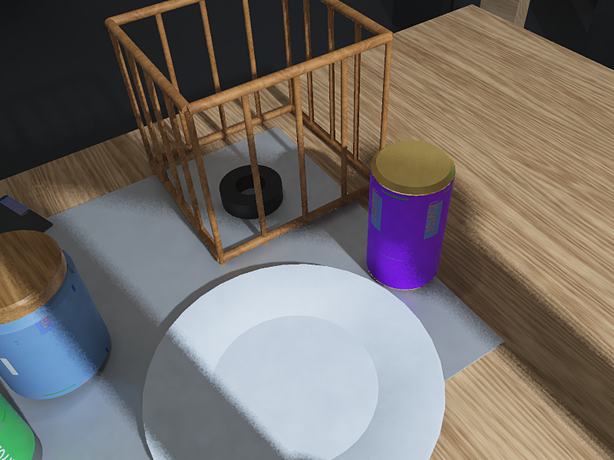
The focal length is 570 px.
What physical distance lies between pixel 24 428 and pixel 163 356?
108mm

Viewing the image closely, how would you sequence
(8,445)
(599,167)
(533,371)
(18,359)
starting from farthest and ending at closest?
1. (599,167)
2. (533,371)
3. (18,359)
4. (8,445)

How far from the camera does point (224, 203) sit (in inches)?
23.08

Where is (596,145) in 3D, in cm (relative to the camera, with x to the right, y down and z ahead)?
(33.0, -9.7, 64.6)

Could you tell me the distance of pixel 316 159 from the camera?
652 millimetres

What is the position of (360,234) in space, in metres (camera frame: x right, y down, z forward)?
(0.053, 0.005, 0.560)

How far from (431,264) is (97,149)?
43.0cm

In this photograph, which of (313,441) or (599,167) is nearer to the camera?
(313,441)

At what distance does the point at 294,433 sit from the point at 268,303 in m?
0.119

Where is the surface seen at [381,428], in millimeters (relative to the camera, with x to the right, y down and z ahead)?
(54, 145, 412)

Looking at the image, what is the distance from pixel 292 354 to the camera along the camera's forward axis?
46.3 centimetres

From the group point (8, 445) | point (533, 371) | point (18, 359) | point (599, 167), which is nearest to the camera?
point (8, 445)

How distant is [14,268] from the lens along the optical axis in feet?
1.298

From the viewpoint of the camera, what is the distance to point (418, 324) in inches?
18.29

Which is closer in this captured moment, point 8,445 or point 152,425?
point 8,445

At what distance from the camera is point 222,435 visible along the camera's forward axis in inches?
16.42

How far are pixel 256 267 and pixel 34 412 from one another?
0.218 m

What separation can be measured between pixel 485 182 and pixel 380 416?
0.302 m

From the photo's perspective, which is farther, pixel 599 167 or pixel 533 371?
pixel 599 167

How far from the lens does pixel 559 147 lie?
646mm

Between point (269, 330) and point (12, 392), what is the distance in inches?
8.29

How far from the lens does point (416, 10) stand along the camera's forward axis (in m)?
2.630

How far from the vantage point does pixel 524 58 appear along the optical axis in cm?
78.7
